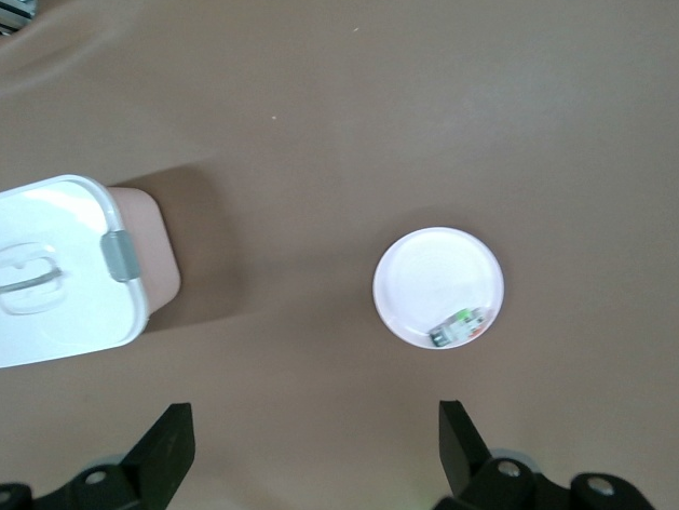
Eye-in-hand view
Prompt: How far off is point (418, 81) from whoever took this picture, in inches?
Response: About 22.5 inches from the camera.

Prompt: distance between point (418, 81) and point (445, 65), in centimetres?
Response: Around 4.0 centimetres, point to point.

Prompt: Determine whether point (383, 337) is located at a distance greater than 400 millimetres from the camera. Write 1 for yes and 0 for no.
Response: 1

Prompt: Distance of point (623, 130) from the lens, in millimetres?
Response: I'd say 536 millimetres.

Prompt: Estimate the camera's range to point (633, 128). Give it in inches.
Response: 21.0 inches or so.

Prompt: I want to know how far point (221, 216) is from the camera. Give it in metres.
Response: Approximately 0.668 metres.

